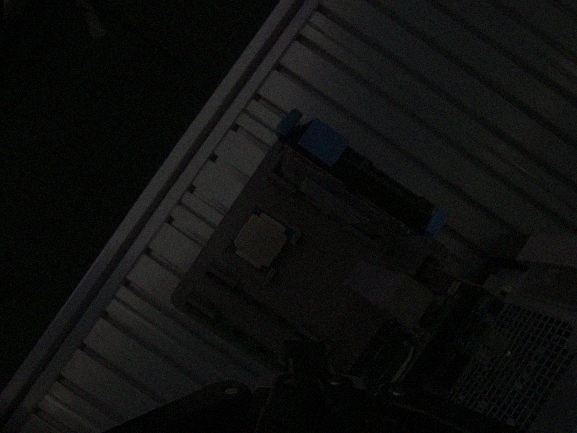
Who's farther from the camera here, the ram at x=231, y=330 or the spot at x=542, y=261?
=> ram at x=231, y=330
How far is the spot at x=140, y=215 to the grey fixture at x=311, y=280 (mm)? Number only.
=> 191
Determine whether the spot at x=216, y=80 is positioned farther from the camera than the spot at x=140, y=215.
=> Yep.
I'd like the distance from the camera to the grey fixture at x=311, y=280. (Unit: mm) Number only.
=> 366
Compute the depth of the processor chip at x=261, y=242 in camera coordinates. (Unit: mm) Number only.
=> 353
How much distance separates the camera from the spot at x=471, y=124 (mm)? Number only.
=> 384
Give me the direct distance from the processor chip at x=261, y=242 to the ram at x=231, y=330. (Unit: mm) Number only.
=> 92
